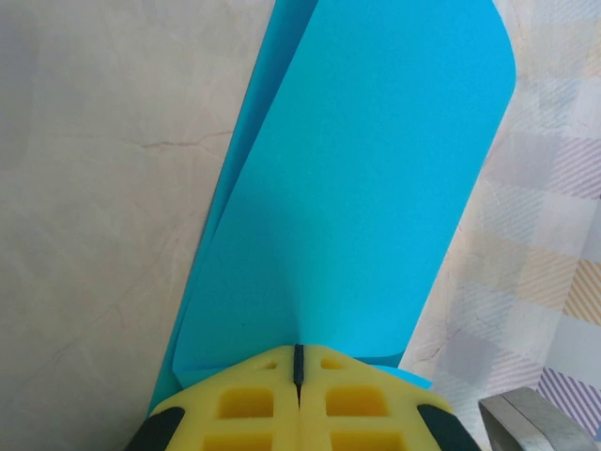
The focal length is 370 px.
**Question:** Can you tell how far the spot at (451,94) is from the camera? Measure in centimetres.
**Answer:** ~11.4 cm

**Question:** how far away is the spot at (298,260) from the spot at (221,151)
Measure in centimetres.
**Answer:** ~3.2 cm

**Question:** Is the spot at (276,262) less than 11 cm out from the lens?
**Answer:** Yes

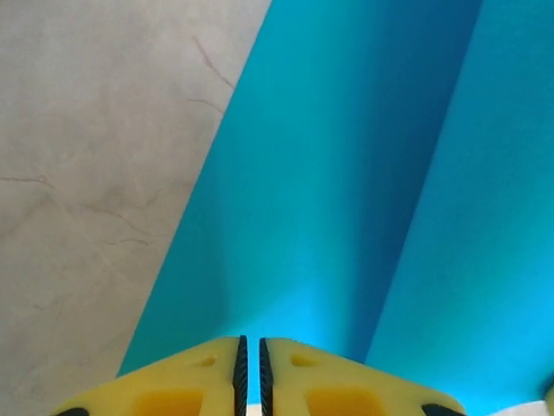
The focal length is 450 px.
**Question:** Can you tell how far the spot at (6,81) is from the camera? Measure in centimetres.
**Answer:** ~5.8 cm

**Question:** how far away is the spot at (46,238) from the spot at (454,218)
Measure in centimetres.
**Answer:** ~10.6 cm

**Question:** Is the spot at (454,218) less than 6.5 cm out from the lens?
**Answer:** No

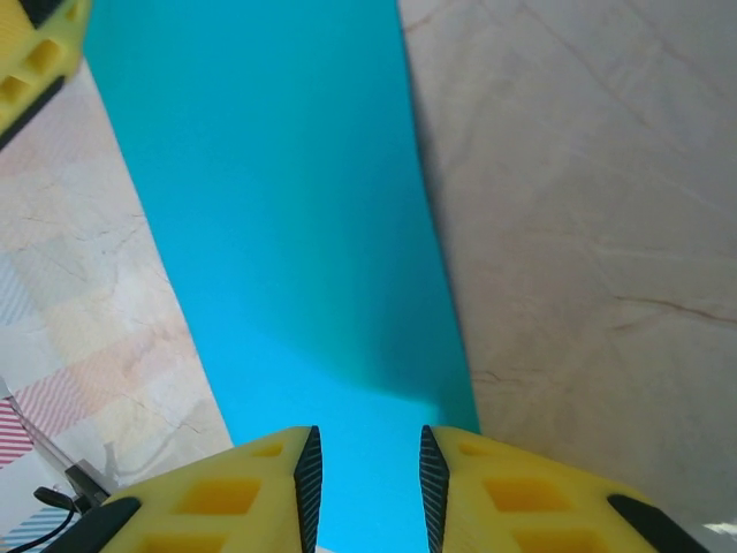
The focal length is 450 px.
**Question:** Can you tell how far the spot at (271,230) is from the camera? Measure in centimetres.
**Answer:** ~10.5 cm

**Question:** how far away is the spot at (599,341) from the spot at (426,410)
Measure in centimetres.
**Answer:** ~4.1 cm

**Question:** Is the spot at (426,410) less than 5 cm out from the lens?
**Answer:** No

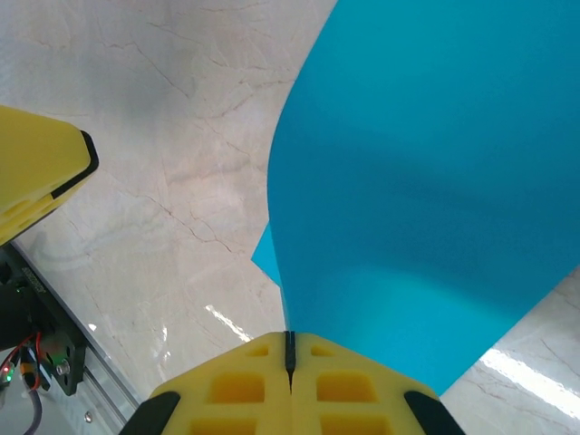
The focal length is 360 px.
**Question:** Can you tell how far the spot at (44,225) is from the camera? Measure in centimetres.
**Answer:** ~33.3 cm

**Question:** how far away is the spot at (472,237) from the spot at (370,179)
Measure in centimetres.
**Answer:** ~4.0 cm

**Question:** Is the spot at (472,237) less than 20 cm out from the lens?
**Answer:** Yes

